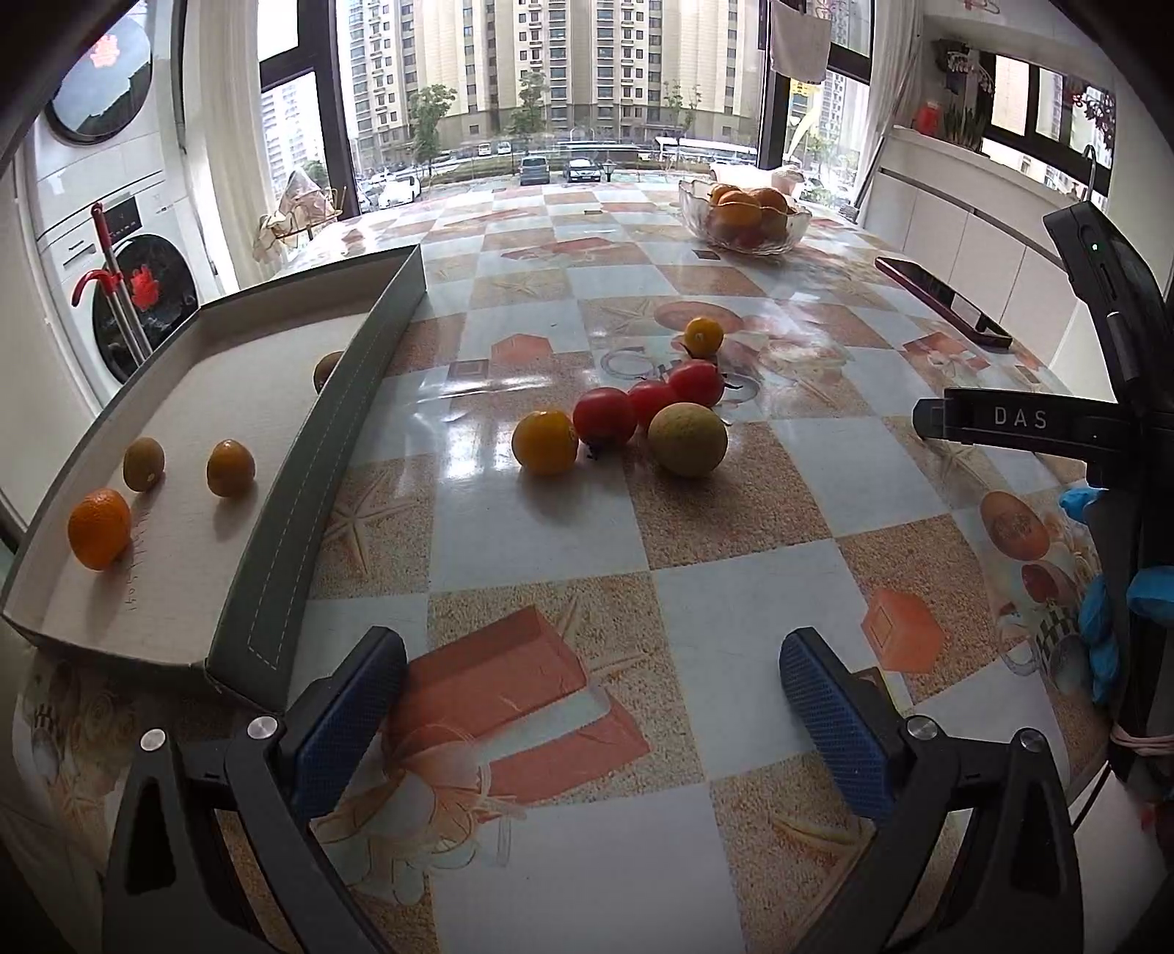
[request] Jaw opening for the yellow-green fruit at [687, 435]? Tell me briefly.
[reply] 2.7 centimetres, roughly.
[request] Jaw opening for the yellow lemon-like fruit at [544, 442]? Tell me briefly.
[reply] 2.2 centimetres, roughly.
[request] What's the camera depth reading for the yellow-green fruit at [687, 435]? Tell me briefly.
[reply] The camera is 14.4 centimetres from the yellow-green fruit at [687, 435].
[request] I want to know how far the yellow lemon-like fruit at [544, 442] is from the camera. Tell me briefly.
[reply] 14.6 centimetres from the camera.
